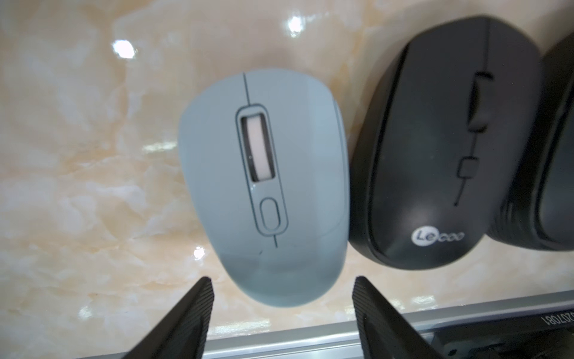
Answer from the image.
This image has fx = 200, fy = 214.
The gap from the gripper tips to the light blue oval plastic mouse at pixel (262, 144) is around 0.07 m.
